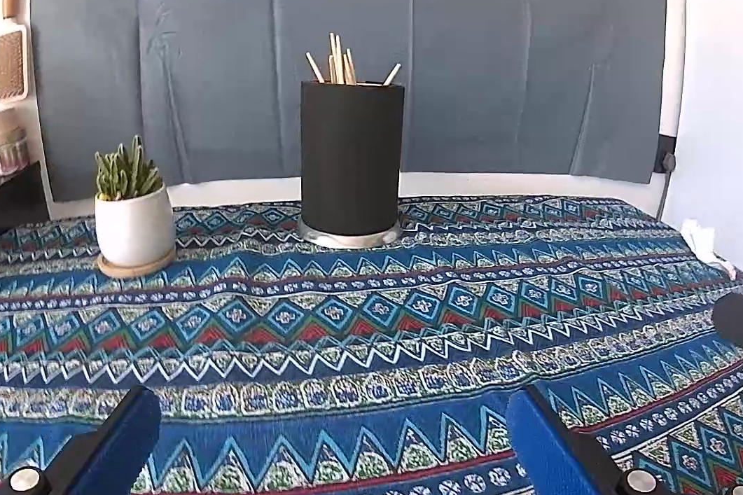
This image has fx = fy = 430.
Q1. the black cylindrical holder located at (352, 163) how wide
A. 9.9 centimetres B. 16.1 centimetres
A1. A

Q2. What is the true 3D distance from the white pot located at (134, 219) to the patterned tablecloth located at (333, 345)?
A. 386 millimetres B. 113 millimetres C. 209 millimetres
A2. C

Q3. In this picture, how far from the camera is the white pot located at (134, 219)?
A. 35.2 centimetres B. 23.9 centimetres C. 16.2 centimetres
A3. A

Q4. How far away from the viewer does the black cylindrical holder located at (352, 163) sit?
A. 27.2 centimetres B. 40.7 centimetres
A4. B

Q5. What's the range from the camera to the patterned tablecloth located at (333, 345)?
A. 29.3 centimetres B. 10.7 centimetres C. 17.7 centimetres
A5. A

